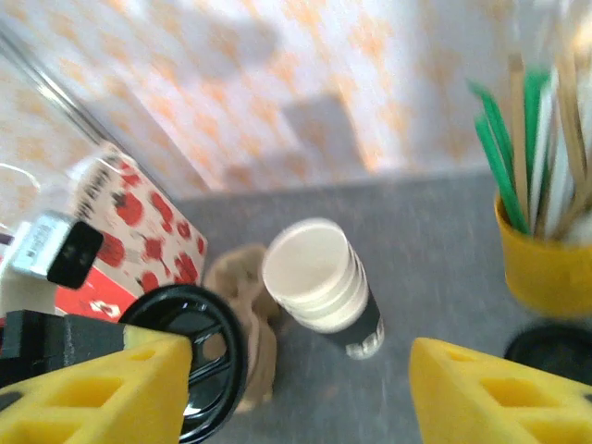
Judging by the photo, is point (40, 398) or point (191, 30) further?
point (191, 30)

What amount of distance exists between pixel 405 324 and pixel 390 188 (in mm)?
239

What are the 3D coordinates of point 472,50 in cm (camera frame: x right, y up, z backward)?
(21.0, 20.5, -43.6)

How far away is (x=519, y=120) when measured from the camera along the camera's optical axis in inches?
12.37

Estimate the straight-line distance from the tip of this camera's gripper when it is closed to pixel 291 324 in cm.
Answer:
41.9

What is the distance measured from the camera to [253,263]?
1.711ft

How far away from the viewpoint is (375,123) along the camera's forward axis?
56.3 centimetres

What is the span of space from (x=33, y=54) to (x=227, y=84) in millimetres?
421

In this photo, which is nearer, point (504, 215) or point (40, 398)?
point (40, 398)

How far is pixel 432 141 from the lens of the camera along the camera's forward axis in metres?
0.551

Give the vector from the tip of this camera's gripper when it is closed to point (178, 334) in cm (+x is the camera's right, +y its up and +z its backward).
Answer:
(-7.6, -3.7, -13.3)

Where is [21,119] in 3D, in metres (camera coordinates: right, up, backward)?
(-0.544, 0.194, -0.701)

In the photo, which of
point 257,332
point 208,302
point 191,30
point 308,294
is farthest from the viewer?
point 191,30

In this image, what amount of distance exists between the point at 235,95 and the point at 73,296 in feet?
1.286

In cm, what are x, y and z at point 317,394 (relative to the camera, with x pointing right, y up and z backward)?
(2.1, -20.3, -41.6)

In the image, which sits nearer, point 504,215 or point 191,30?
point 504,215

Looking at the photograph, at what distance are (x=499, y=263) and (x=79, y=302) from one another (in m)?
0.541

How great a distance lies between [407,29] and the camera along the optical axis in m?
0.442

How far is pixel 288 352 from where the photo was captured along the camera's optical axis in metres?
0.470

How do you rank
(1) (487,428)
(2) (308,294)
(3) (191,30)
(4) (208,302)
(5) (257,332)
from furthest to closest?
(3) (191,30) → (5) (257,332) → (2) (308,294) → (4) (208,302) → (1) (487,428)

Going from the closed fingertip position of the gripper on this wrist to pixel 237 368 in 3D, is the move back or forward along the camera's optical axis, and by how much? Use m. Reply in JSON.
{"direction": "forward", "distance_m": 0.100}

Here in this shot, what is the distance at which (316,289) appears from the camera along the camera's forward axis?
31.1cm

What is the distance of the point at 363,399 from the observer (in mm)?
390

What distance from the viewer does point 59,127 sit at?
758 millimetres

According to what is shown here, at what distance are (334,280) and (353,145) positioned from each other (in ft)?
1.162

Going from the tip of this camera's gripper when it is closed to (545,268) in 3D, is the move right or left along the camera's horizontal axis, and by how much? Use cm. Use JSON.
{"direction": "right", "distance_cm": 21.4}

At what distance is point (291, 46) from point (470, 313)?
41.8 centimetres
